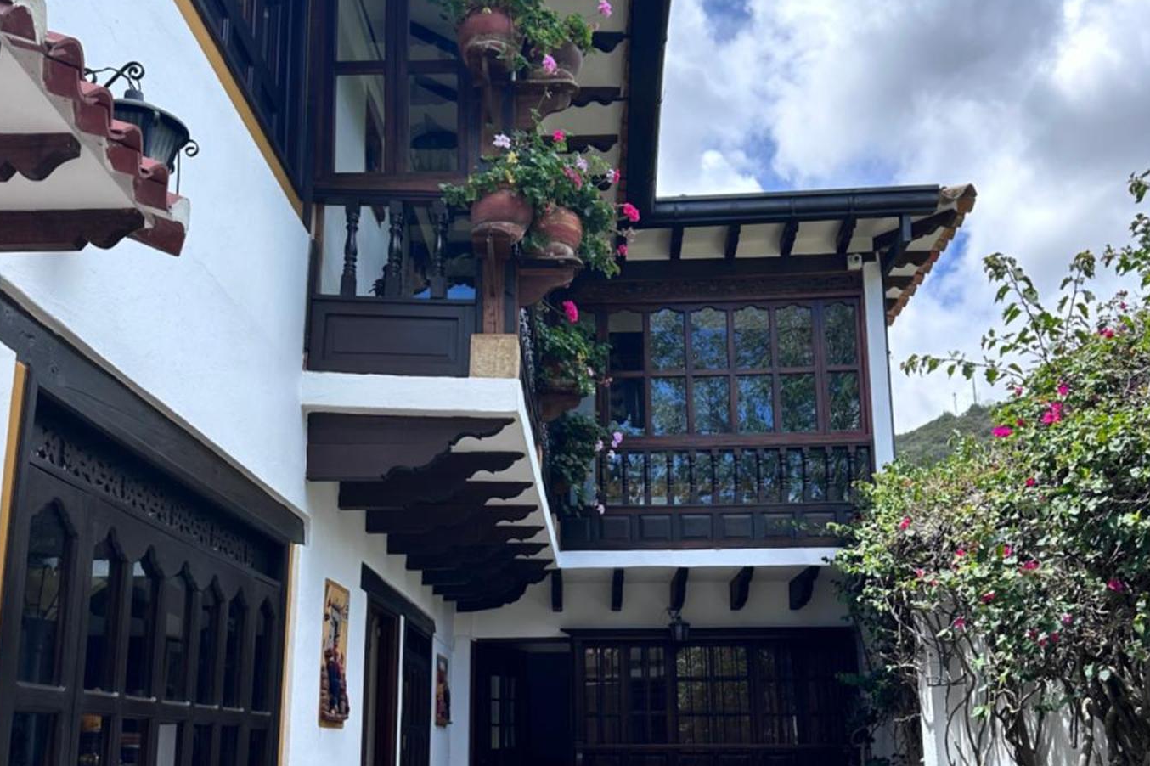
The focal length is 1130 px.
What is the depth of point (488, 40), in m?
5.340
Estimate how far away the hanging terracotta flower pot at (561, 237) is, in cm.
548.0
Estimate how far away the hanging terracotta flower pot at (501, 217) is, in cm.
518.0
